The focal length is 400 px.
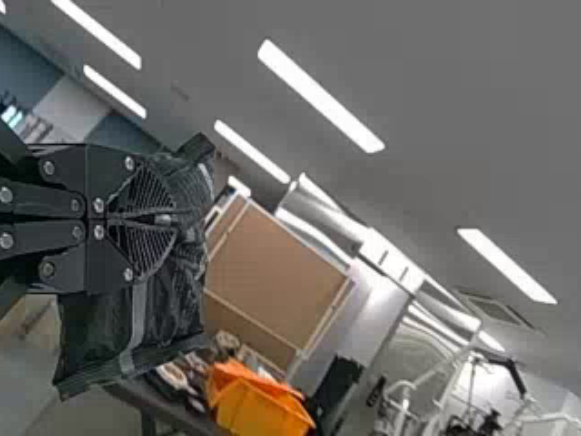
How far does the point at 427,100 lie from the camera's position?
100.86 inches

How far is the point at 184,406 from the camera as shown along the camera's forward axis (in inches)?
47.66

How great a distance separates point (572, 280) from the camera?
3288 mm

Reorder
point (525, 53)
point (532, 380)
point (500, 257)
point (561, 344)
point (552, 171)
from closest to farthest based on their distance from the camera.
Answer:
point (525, 53)
point (552, 171)
point (500, 257)
point (561, 344)
point (532, 380)

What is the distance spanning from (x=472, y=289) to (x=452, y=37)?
11.260 feet

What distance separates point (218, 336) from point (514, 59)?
263.8 cm

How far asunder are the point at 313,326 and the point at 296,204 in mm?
1484

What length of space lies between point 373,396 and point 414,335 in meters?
0.947

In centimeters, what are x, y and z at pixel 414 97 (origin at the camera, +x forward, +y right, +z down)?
(260.9, 83.4, -81.0)

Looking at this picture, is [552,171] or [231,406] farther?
[552,171]

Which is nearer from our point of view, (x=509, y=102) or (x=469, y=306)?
(x=509, y=102)

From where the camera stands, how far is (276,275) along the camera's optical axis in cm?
361.9

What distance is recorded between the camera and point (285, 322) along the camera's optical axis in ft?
11.954

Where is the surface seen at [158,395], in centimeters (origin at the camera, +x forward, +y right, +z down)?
(117.1, -38.9, 52.5)

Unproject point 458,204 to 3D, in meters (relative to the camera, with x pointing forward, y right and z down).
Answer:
(3.343, 1.444, -0.117)

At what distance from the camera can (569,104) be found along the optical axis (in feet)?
6.518

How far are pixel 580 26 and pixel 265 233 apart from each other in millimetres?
2618

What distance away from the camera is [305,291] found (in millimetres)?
3714

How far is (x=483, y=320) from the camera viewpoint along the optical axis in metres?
5.265

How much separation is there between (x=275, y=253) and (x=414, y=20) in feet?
7.244

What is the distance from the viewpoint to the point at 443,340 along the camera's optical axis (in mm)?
5062

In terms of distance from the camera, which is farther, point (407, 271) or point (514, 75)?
point (407, 271)

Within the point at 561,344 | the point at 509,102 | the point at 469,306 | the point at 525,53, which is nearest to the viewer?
the point at 525,53
